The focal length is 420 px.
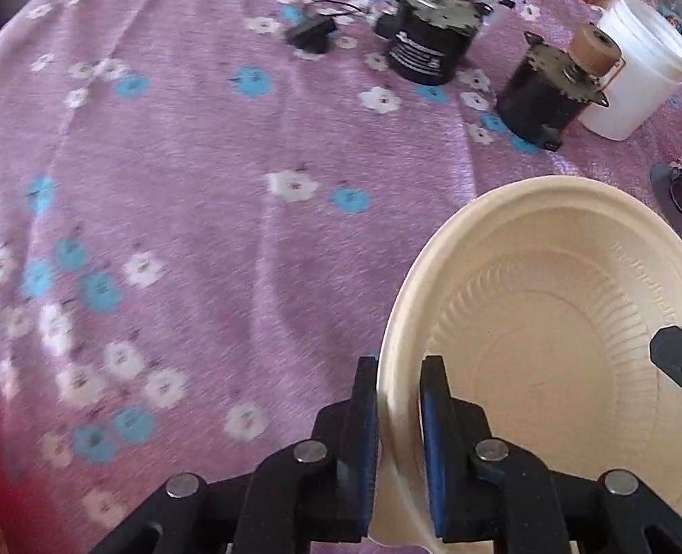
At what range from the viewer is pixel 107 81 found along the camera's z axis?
0.229 meters

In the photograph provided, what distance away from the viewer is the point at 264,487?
0.230ft

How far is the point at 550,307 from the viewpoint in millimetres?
154

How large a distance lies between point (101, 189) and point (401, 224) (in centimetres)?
17.0

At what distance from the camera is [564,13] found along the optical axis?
358 millimetres

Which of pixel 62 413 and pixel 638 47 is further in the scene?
pixel 638 47

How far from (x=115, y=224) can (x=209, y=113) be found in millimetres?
88

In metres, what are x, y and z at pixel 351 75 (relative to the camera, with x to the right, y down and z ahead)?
(0.004, -0.137, 0.262)

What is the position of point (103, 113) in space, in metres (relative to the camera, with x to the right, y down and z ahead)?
(-0.154, -0.099, 0.220)

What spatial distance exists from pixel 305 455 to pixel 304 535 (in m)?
0.018

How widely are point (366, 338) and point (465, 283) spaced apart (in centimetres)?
7.5

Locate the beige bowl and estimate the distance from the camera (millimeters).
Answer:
[557, 317], 154 millimeters

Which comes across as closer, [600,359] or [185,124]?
[600,359]

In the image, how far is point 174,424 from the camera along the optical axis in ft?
0.563

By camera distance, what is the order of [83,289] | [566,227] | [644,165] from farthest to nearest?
[644,165] > [83,289] > [566,227]

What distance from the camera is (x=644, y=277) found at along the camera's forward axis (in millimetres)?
140

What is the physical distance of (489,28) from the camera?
316mm

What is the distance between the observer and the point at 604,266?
0.148 meters

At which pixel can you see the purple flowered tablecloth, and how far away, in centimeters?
(163, 181), 21.1 centimeters
